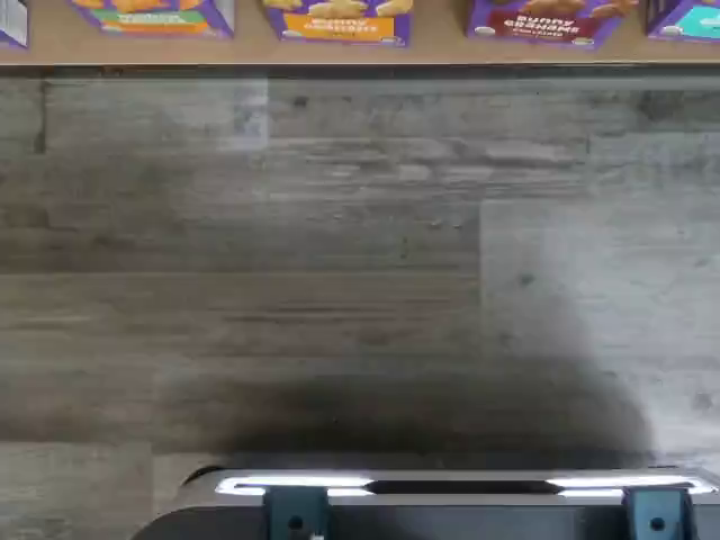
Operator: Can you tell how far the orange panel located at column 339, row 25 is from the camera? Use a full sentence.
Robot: The camera sees the orange panel located at column 339, row 25 at a depth of 66.0 centimetres.
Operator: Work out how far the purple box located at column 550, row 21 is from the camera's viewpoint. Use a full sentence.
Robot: Seen from the camera, the purple box located at column 550, row 21 lies at a depth of 64.9 centimetres.
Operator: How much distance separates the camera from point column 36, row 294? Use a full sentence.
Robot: The camera sees point column 36, row 294 at a depth of 80.3 centimetres.
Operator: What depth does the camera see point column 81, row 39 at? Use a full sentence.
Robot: The camera sees point column 81, row 39 at a depth of 72.3 centimetres.
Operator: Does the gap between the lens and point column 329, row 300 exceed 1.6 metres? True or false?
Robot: false
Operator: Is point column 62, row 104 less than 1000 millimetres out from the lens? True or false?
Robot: true
